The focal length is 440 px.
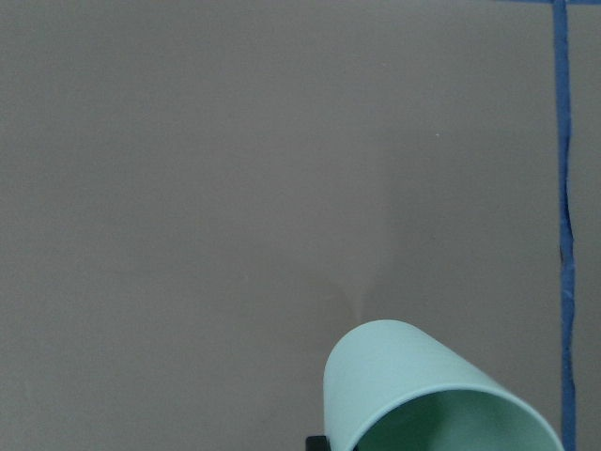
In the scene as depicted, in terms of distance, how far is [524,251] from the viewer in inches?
10.21

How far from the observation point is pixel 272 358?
0.239 metres

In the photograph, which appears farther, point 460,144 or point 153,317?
point 460,144

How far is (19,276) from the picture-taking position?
0.720 ft

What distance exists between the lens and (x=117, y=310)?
0.227 meters

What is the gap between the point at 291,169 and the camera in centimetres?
23.8

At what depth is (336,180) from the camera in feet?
0.794

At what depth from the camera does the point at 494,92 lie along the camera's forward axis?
25.5 centimetres

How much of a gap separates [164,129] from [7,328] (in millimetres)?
128

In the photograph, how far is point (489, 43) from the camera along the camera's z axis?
253mm

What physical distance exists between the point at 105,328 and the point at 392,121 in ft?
0.623

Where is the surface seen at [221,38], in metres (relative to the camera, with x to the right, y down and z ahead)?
(-0.042, -0.100, 0.231)

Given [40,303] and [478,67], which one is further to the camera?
[478,67]

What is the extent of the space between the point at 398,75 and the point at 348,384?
17.0cm

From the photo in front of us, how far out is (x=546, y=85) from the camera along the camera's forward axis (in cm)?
26.0

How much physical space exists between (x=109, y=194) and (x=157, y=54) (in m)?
0.077

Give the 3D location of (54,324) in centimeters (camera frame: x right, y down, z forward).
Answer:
(-12.6, 4.9, 22.2)

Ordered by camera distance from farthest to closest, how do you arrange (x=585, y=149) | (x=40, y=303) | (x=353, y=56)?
(x=585, y=149), (x=353, y=56), (x=40, y=303)

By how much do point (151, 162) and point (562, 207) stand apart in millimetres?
239

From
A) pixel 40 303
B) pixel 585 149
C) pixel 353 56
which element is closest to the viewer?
pixel 40 303

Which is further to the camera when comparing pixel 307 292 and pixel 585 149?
pixel 585 149

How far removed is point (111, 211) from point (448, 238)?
185 millimetres

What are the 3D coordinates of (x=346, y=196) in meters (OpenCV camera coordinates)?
(0.025, -0.017, 0.243)
